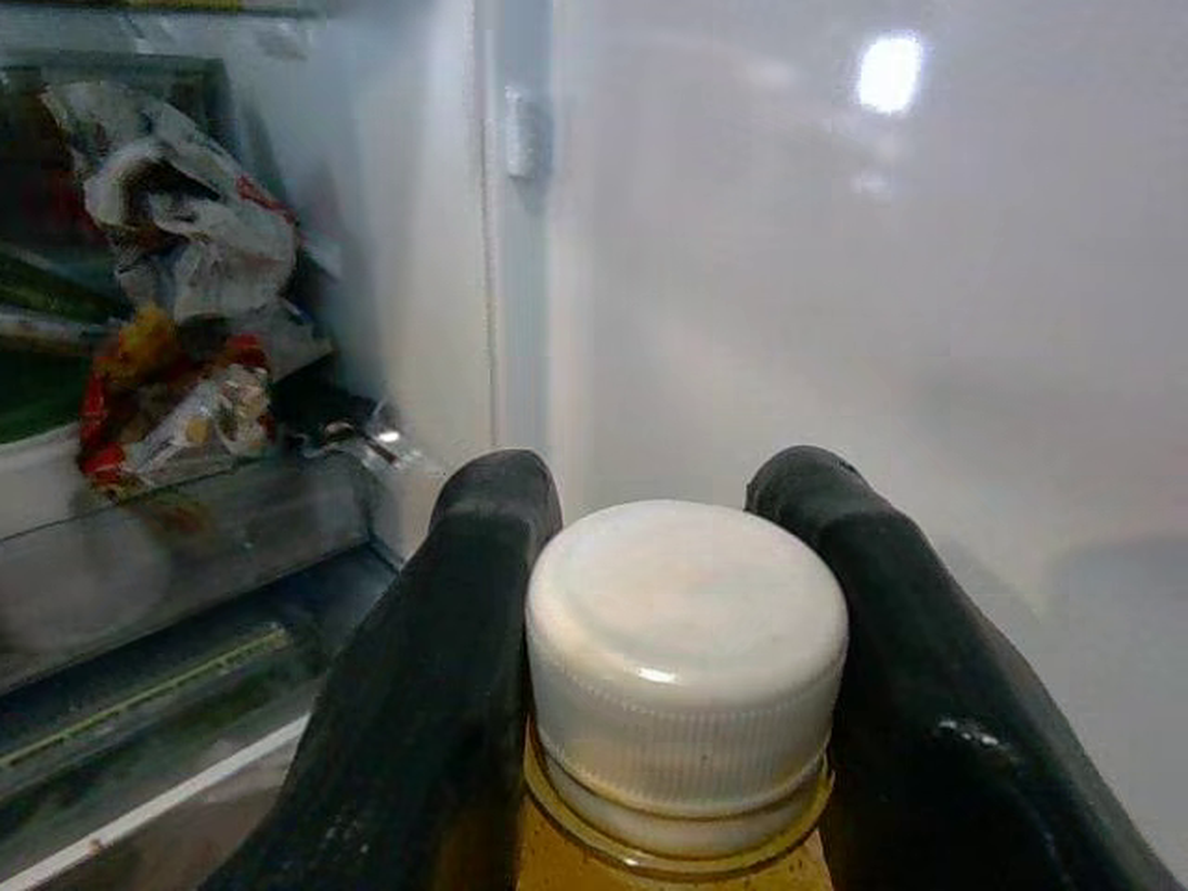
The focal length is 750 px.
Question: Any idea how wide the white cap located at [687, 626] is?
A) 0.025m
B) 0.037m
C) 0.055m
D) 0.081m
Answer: A)

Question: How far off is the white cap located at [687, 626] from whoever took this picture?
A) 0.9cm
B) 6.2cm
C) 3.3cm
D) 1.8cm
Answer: B)

